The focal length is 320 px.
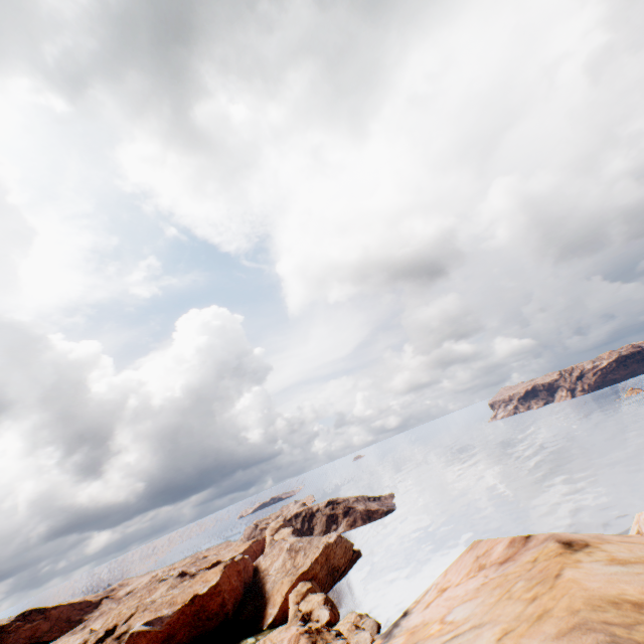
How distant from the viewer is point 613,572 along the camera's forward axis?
333 cm

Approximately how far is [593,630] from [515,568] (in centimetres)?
284

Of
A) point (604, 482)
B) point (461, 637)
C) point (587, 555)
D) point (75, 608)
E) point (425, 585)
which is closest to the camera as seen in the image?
point (461, 637)

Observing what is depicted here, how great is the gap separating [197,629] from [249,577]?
21.6 meters

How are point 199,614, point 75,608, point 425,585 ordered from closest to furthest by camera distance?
point 425,585 < point 199,614 < point 75,608

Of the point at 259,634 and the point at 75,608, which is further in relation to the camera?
the point at 75,608

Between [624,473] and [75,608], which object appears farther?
[75,608]

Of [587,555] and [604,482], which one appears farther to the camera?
[604,482]

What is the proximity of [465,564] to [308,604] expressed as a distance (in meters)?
64.5

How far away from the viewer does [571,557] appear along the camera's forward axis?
12.5 feet

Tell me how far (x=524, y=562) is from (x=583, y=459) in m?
102

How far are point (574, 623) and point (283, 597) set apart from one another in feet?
247

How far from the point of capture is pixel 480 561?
20.3ft

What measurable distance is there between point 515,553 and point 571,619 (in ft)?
11.1

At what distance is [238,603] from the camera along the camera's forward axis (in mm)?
67438

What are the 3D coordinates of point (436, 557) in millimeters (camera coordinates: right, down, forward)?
(21536, 44495, 60719)

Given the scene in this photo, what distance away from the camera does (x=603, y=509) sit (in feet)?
177

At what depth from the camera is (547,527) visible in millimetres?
55344

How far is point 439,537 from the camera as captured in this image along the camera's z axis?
6894 centimetres

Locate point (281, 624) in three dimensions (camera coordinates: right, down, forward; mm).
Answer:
(-7186, 53321, 56781)

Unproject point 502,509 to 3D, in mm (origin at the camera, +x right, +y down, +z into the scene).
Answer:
(39266, 40797, 70000)

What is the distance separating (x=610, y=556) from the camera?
3.80 m

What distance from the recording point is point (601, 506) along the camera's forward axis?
55156 mm
